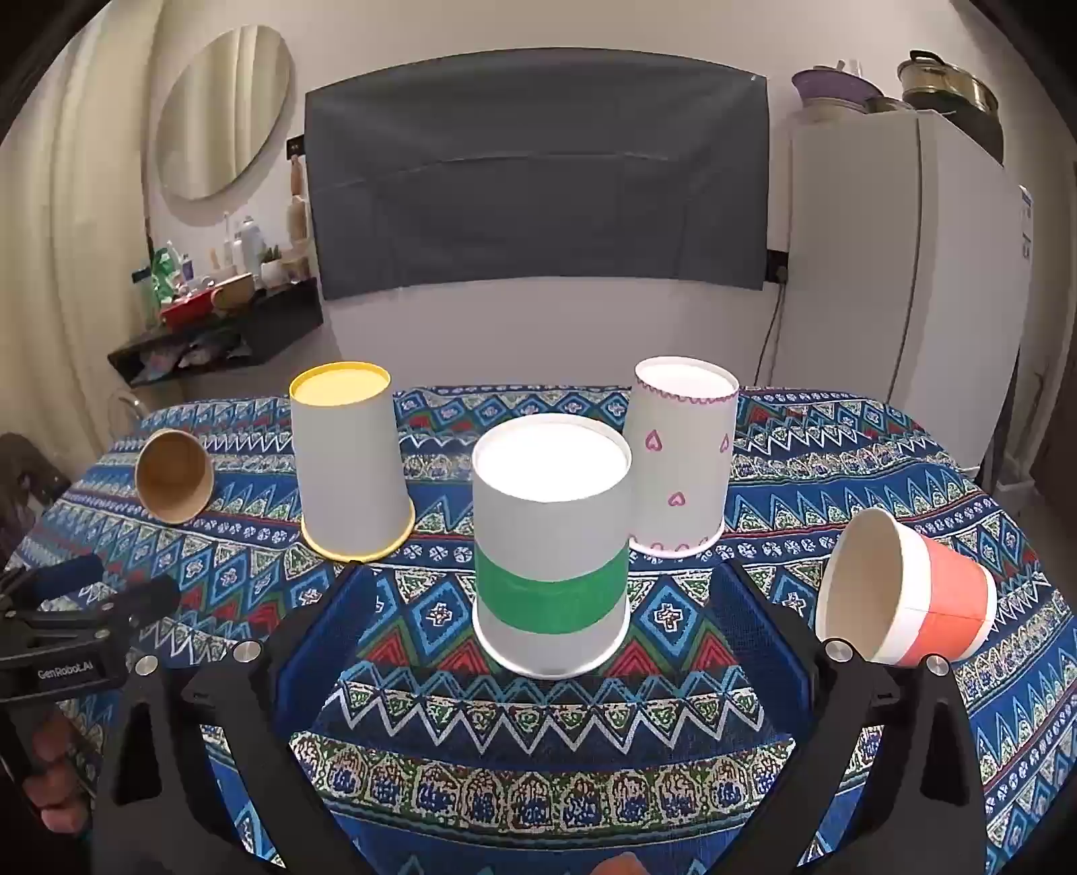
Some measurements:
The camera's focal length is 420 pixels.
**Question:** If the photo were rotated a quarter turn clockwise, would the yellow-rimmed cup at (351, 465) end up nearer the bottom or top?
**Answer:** top

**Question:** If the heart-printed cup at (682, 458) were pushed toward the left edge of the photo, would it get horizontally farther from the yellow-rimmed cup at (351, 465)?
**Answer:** no

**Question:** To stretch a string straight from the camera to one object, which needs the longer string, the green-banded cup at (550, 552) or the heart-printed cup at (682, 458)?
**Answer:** the heart-printed cup

